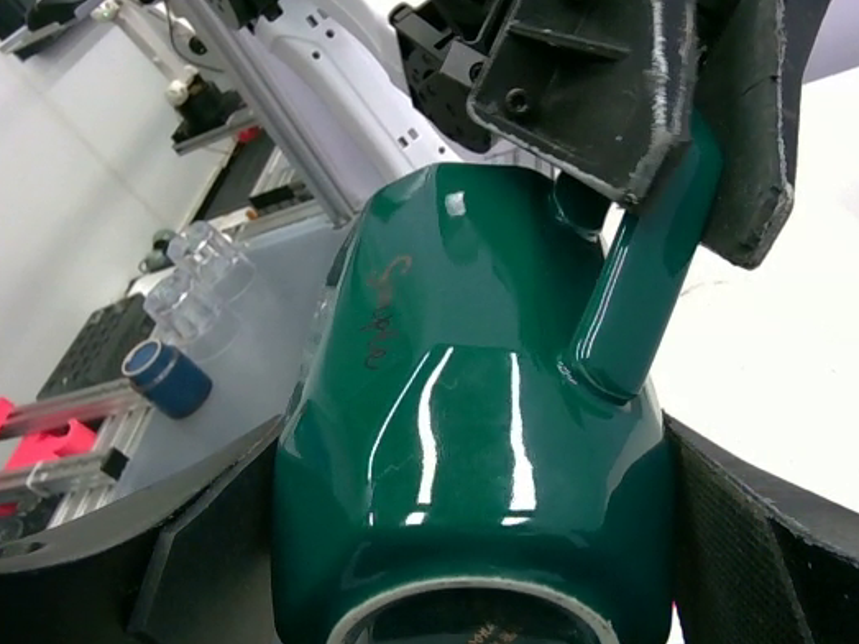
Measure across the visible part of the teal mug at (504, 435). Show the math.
Physical span ≈ 7.0 cm
Edge pixels: (287, 413), (668, 452)
Span in pixels = √((668 − 287)² + (452 − 413)²) = 383 px
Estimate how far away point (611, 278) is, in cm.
11.2
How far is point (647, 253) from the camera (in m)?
0.111
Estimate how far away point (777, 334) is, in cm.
50.7
